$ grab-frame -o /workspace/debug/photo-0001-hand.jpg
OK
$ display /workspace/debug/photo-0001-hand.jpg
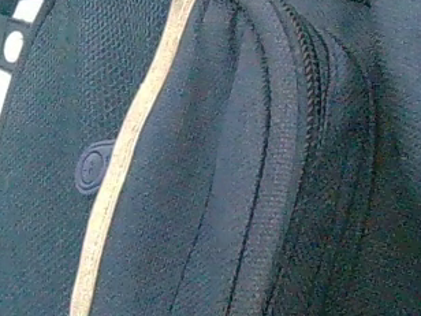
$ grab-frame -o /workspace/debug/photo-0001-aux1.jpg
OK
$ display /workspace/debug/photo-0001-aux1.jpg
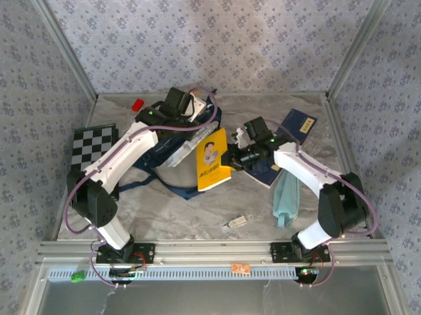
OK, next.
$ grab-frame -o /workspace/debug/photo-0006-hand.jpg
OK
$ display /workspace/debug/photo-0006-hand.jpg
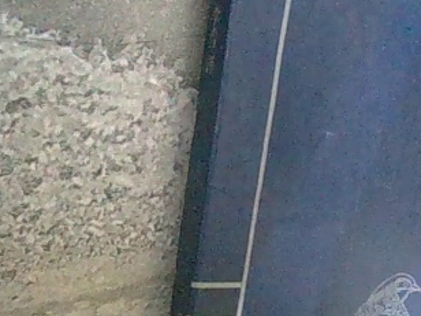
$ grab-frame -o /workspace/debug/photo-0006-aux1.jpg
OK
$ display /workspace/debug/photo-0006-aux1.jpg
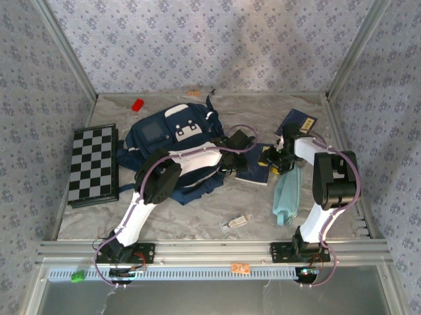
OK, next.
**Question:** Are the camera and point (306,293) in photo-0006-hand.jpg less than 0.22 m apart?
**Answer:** Yes

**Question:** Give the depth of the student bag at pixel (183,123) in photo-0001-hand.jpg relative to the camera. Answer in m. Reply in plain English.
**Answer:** Seen from the camera, the student bag at pixel (183,123) in photo-0001-hand.jpg lies at a depth of 0.112 m.

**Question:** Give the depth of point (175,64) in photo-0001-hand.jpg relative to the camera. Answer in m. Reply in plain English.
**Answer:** The camera sees point (175,64) in photo-0001-hand.jpg at a depth of 0.115 m.

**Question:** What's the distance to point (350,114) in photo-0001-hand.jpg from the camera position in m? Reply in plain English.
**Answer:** Judging by eye, point (350,114) in photo-0001-hand.jpg is 0.102 m from the camera.

